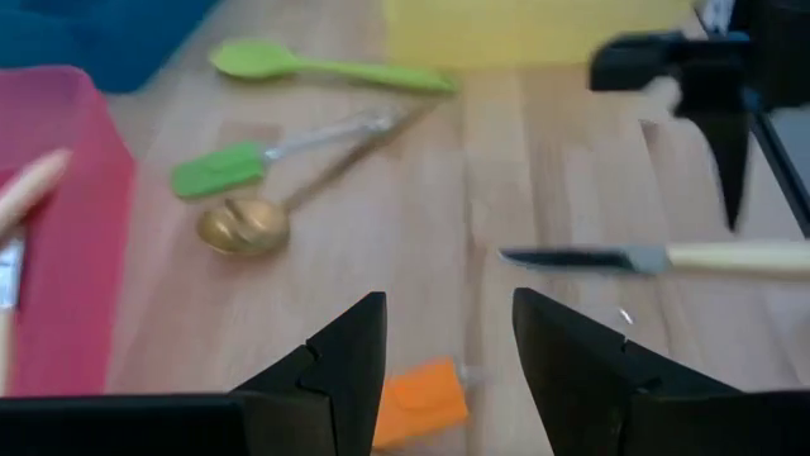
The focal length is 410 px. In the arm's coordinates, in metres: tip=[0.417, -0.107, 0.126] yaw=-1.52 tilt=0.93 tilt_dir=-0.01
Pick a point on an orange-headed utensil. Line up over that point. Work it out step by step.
Orange-headed utensil: at (424, 395)
Where the gripper would land: (411, 400)
Offset right in the image ≈ 0.007 m
Offset up in the image ≈ 0.002 m
Image right, in the arm's axes = (cos(yaw), sin(yaw)) = (cos(-1.52), sin(-1.52)) = (0.051, -0.999)
Image up, in the arm's axes = (-sin(yaw), cos(yaw)) = (0.999, 0.051)
Move = offset right × image right + offset up × image up = 0.007 × (0.051, -0.999) + 0.002 × (0.999, 0.051) = (0.002, -0.007) m
Goal = tip + move = (0.417, -0.107) + (0.002, -0.007) = (0.419, -0.114) m
Distance to move = √(0.002² + (-0.007)²) = 0.007 m
Lined up before the move (within 0.02 m)? 0.007 < 0.02, so yes
